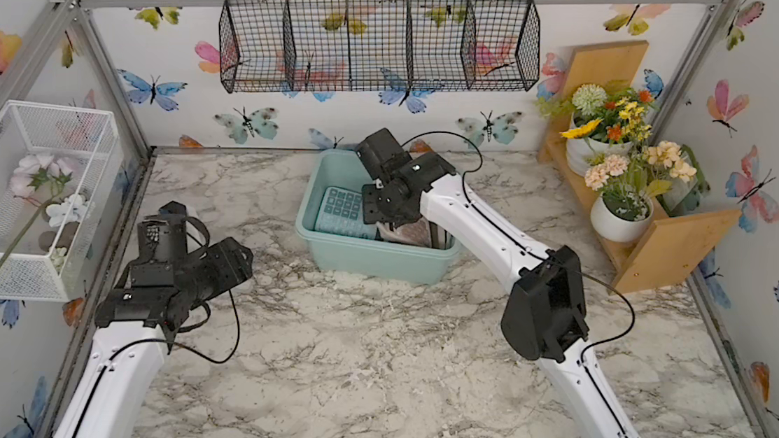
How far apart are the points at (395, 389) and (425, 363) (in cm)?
7.1
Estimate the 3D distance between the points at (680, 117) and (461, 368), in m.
0.751
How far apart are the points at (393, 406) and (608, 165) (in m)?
0.543
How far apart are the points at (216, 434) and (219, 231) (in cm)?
40.3
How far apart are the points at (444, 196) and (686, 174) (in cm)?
45.4
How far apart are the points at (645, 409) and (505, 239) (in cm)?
46.1
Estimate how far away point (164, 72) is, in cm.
111.0
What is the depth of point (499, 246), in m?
0.645
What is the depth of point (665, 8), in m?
1.005
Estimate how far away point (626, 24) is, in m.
1.030
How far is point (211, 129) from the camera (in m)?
1.228
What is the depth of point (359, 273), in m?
1.018
